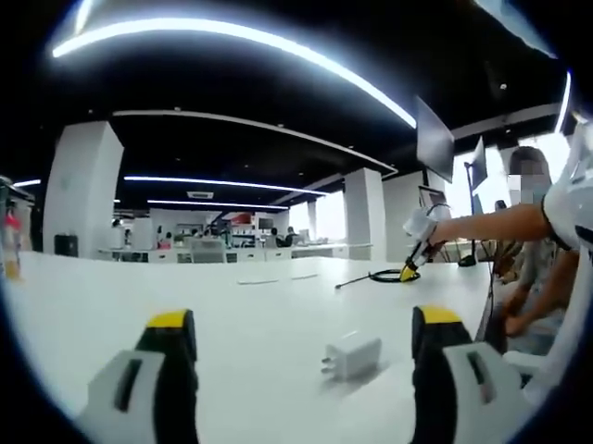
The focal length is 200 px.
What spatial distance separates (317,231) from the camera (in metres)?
6.449

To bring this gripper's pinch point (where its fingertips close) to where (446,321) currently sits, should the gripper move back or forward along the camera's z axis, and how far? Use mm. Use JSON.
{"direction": "back", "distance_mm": 57}

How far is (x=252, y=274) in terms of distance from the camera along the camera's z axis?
0.758m

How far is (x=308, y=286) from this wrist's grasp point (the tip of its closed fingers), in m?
0.451

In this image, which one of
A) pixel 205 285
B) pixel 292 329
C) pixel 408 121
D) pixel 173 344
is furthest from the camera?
pixel 408 121

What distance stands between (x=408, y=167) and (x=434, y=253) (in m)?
5.308

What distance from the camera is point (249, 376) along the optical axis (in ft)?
0.474

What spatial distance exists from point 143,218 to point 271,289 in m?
2.376

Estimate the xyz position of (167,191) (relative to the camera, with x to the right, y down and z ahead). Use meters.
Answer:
(-4.369, -0.955, 5.316)

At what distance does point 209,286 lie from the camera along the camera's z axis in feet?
1.742

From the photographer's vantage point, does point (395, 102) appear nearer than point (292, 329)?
No

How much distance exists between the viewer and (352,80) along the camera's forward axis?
1716mm

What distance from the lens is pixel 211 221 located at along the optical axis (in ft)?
20.256

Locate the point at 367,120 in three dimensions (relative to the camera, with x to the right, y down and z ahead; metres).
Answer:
(1.189, -1.768, 2.974)

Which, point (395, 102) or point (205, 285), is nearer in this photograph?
point (205, 285)

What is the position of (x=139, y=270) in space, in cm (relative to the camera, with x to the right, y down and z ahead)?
(-73.2, 22.7, 64.5)

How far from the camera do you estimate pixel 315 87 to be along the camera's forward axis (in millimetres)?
2234

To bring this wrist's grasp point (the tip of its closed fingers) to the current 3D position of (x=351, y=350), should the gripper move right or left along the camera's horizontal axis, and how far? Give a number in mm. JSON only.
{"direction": "right", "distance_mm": 48}

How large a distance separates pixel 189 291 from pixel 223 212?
640.9cm

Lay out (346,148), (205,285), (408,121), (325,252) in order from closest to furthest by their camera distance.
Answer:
(205,285) → (408,121) → (325,252) → (346,148)

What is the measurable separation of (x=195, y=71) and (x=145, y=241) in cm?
221.0

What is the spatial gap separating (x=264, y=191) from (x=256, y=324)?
6051 mm

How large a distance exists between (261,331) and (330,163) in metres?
4.730

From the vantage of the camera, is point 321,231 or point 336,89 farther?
point 321,231

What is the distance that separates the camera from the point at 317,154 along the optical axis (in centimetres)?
422.0

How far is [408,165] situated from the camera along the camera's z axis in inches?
180.31

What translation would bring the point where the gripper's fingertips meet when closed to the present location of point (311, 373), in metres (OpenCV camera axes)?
(0.015, 0.103, 0.028)
